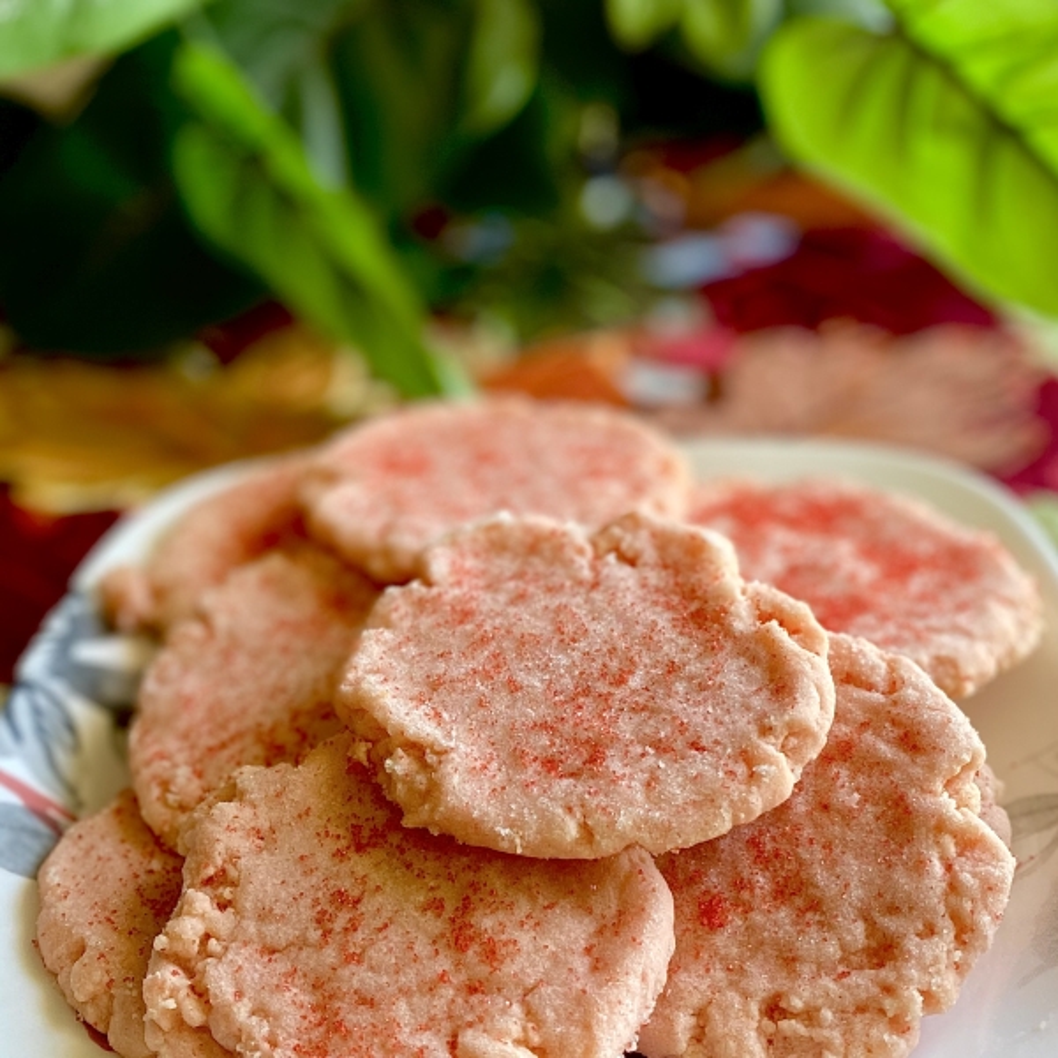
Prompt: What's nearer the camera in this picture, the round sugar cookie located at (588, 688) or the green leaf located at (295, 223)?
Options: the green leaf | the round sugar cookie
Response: the round sugar cookie

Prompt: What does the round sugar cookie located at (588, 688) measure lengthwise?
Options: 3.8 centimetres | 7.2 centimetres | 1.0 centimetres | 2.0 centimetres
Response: 7.2 centimetres

